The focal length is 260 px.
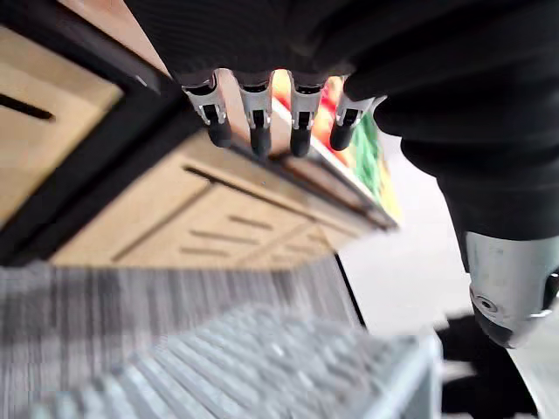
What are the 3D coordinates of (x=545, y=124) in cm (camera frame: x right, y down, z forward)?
(6.7, -2.4, 6.7)

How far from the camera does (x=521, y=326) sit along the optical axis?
5.99 inches

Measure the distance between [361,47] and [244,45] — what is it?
37 millimetres

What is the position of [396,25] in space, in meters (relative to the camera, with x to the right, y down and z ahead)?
(0.026, -0.045, 0.062)

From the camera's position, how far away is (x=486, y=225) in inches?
4.44

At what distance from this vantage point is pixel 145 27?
3.29 inches

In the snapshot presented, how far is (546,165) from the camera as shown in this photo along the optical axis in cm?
7.9

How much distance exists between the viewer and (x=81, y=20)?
0.617ft

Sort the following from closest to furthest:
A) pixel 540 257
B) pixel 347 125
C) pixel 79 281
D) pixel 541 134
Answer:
1. pixel 541 134
2. pixel 540 257
3. pixel 347 125
4. pixel 79 281

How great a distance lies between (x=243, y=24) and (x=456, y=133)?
0.070 meters

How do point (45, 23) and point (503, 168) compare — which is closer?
point (503, 168)

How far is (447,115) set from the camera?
7.8cm

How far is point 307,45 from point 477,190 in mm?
79

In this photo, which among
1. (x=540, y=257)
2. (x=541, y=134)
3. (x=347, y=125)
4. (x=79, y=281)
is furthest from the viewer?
(x=79, y=281)

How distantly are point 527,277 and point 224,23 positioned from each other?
16.4 cm

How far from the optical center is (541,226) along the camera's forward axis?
0.330ft

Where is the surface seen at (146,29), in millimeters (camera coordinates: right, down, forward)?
(-45, -60, 84)

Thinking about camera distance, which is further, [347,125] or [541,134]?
[347,125]

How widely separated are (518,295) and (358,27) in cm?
15.1

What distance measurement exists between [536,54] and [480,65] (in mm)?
10

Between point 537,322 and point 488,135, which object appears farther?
point 537,322

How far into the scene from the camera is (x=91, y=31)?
7.76 inches

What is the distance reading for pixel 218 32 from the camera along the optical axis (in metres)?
0.080
